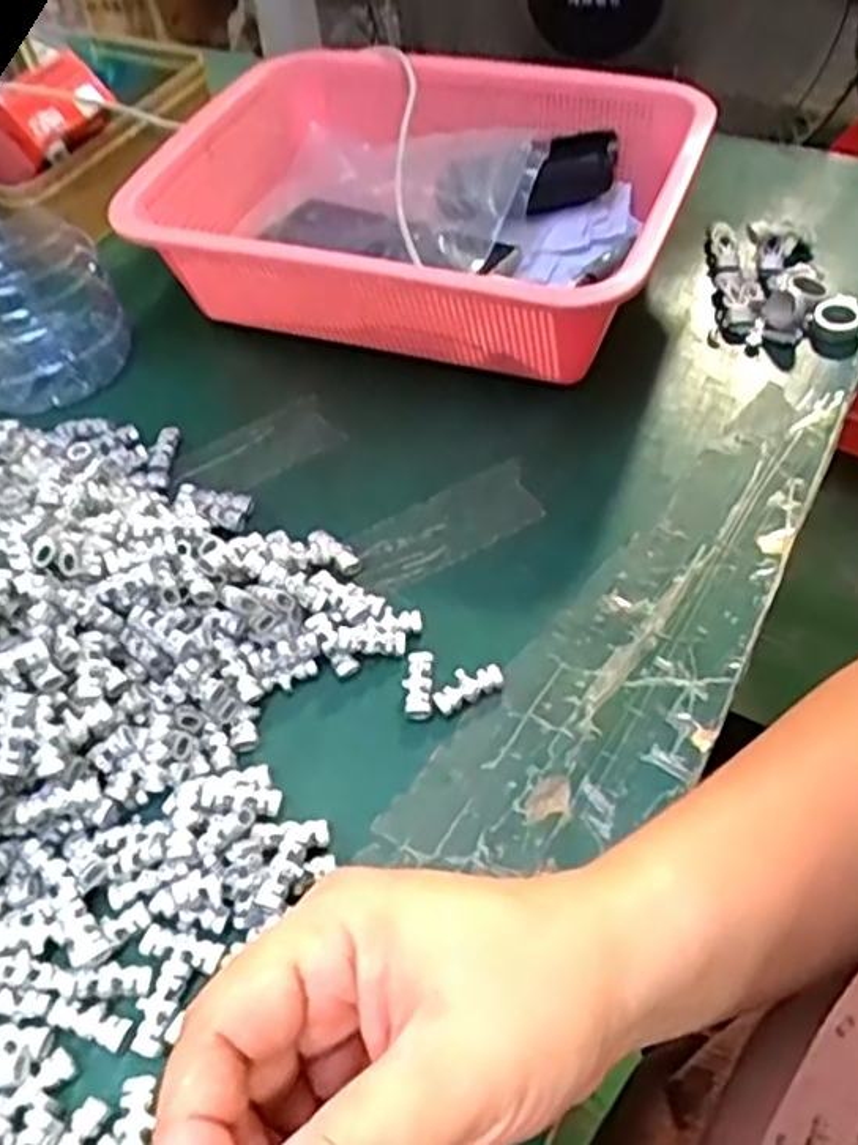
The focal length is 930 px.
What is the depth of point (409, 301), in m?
0.508
